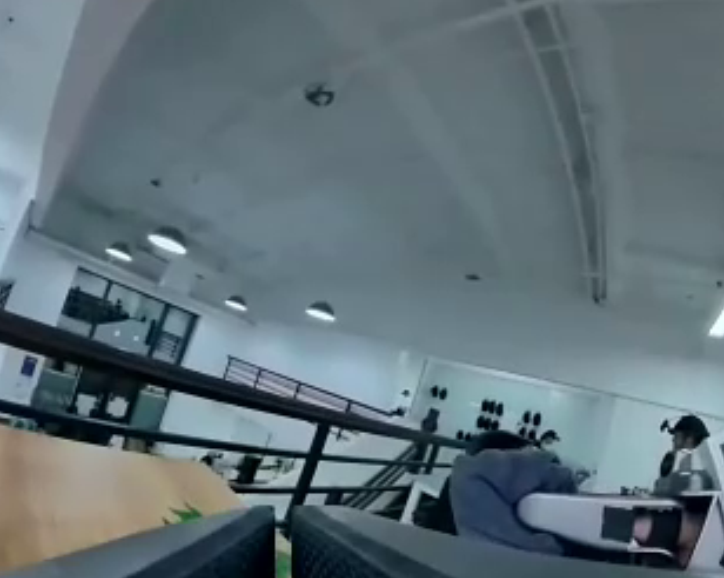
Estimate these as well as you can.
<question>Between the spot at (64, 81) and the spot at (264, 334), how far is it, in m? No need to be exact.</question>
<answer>5.3 m</answer>
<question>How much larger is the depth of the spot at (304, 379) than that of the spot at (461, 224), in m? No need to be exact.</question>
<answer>1.6 m</answer>
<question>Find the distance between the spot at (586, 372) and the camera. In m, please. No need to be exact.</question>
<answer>4.8 m</answer>
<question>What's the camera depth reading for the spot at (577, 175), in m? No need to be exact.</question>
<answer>3.0 m</answer>
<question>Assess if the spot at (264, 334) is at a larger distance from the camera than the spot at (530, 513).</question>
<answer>yes</answer>
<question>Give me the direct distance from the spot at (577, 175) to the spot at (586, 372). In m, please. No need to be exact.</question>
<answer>3.1 m</answer>
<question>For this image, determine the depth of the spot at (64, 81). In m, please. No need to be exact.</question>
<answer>1.3 m</answer>
